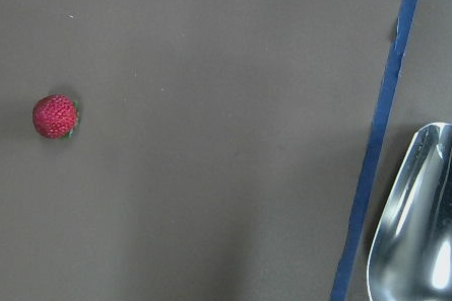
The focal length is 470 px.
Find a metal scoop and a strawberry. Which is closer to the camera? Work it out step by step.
Metal scoop: pixel (448, 271), depth ≈ 30.0 cm
Strawberry: pixel (55, 114), depth ≈ 33.5 cm
Depths: 30.0 < 33.5
Closer: metal scoop
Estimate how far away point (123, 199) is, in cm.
35.1
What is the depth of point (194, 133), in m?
0.346
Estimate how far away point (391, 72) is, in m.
0.330
